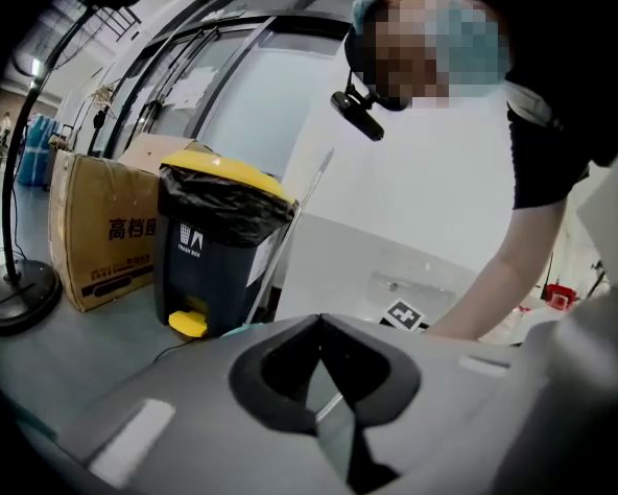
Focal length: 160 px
Question: 1200 millimeters: is the surface at 293,297 farther than that from the camera?
Answer: No

Question: How far is the surface at 327,139 beyond the surface at 205,281 as seen from the camera (mm)? No need to be exact.
Answer: 249 millimeters

Question: I want to know how far the surface at 192,133 is from the surface at 437,201. Use mm. No need to be exact.
Answer: 1677 millimeters

Question: Who's closer to the camera, the surface at 437,201 or the surface at 192,133?
Answer: The surface at 437,201

Question: For this image, determine the depth of the surface at 395,267. Use mm. No need to be exact.
Answer: 507 millimeters

Question: What distance is there between the surface at 327,139 and the surface at 260,141 (mm)? No need to be exact.
Answer: 604 millimeters

Question: Distance, the surface at 293,297 to the surface at 395,267 (mm)? No need to be exact.
Answer: 370 millimeters

Question: Estimate the camera's range to the surface at 260,141. Use mm. No need to be exact.
Answer: 962 millimeters

